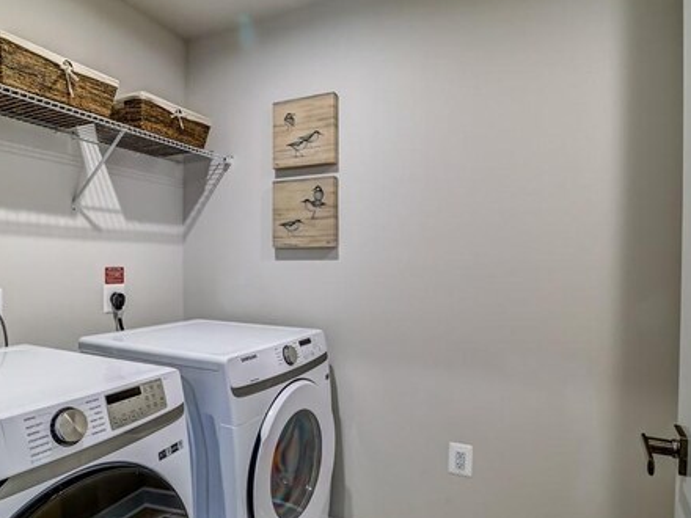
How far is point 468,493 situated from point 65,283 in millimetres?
1770

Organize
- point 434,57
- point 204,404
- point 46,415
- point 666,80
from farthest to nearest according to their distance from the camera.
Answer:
point 434,57
point 666,80
point 204,404
point 46,415

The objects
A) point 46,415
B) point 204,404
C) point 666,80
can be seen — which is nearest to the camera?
point 46,415

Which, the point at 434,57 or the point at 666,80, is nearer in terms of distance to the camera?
the point at 666,80

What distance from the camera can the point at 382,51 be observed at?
190cm

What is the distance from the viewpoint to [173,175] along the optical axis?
2218 millimetres

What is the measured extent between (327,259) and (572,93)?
1094mm

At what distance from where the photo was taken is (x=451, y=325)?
177cm

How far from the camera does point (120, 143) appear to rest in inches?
72.6

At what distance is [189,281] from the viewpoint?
2.25 m

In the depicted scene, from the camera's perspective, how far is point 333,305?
6.42 ft

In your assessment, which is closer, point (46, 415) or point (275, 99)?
point (46, 415)

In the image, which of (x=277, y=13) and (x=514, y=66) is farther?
(x=277, y=13)

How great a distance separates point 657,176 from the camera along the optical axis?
154cm

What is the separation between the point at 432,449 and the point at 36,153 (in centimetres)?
189

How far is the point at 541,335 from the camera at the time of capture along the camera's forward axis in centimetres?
166

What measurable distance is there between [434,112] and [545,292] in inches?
31.9

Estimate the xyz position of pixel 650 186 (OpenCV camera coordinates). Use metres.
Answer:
(0.98, -0.23, 1.54)

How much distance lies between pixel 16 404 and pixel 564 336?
1.62 meters

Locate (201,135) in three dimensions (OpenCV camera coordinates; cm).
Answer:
(-67, -57, 202)

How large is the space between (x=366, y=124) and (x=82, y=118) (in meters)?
1.09

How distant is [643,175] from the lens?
5.09ft

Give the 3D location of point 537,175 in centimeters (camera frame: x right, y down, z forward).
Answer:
(68, -30, 167)
